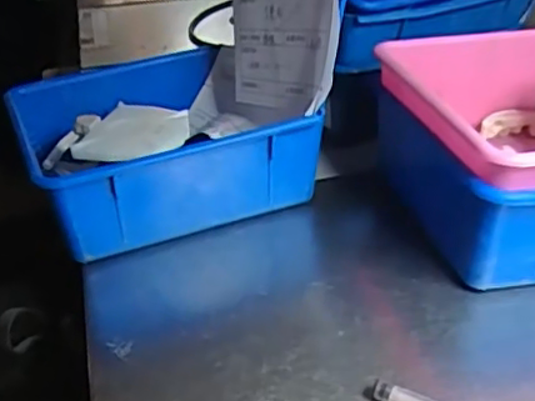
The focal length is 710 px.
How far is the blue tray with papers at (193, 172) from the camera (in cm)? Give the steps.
Edge pixels: (38, 187), (319, 110)
Actual span ≈ 19.3 cm
Span in pixels = √((319 - 38)² + (187 - 110)²) = 291 px
Distance = focal length × actual span / span in pixels = 710 × 19.3 / 291 = 47.1 cm
